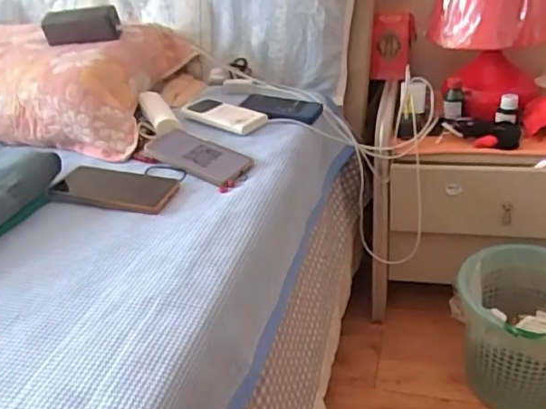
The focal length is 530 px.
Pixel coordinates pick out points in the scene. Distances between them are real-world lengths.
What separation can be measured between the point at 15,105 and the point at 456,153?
30.14 inches

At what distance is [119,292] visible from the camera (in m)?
0.578

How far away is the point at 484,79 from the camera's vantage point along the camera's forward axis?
3.558ft

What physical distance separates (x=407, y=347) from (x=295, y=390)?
0.463m

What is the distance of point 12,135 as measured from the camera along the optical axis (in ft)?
2.946

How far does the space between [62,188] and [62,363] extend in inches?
12.87

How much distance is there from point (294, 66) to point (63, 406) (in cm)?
79.3

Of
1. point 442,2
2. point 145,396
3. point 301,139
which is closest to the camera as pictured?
point 145,396

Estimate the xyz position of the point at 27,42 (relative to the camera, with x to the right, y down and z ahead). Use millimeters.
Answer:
(-455, -300, 1020)

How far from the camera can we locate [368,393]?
101.5cm

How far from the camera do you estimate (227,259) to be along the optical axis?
24.29 inches

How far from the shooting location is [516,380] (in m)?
0.872

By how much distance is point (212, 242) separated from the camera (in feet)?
2.104

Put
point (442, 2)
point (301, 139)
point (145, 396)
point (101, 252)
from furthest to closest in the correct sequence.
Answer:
point (442, 2) → point (301, 139) → point (101, 252) → point (145, 396)

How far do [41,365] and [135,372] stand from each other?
90 millimetres

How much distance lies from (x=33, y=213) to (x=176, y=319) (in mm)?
304

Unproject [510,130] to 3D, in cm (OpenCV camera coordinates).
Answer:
(44.8, -13.9, 98.3)

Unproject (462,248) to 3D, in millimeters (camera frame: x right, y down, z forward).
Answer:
(380, 88, 1045)

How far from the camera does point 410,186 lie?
0.996 metres

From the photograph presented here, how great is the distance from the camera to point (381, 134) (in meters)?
1.101

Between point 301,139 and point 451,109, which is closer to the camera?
point 301,139

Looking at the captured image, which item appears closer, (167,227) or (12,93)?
(167,227)

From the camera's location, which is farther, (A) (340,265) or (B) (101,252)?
(A) (340,265)
